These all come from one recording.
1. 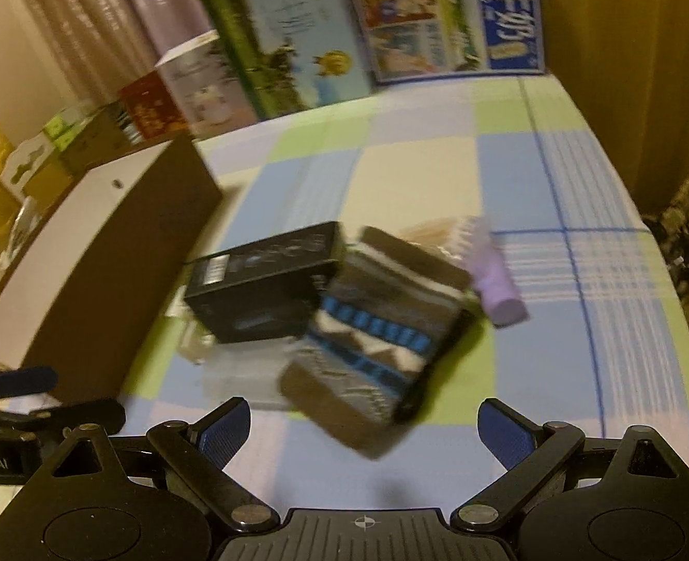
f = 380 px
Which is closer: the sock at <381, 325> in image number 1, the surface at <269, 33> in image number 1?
The sock at <381, 325> in image number 1
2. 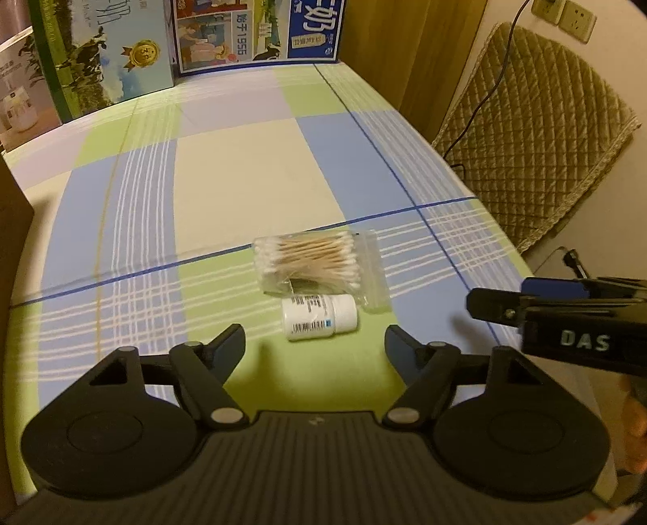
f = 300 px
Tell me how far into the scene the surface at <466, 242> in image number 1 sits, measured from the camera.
29.5 cm
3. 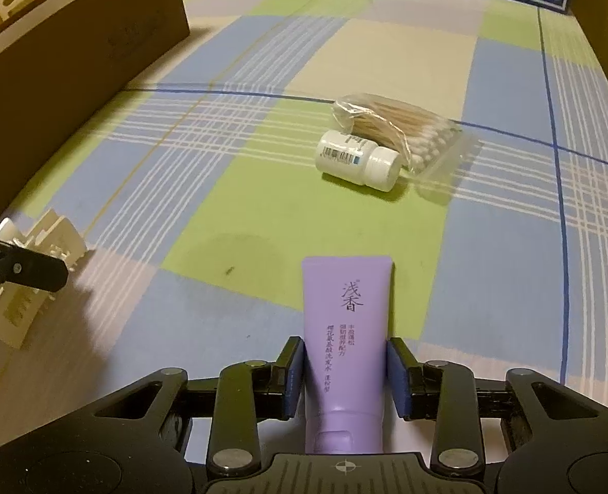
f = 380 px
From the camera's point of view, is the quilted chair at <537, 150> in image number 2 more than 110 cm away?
No
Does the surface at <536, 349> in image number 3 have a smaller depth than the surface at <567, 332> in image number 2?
No
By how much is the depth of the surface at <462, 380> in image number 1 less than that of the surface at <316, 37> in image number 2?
15.8 cm
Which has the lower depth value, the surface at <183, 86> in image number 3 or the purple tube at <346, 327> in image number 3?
The purple tube at <346, 327> in image number 3
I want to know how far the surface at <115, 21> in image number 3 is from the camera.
31.1 cm
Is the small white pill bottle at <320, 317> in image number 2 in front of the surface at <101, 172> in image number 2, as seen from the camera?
Yes
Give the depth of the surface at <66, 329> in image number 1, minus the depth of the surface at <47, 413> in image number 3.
12.0 cm
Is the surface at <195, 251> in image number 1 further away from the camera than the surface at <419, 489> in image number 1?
Yes
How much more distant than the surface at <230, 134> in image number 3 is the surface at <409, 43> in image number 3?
5.7 cm
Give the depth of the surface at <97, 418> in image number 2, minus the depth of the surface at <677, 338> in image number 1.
-16.4 cm
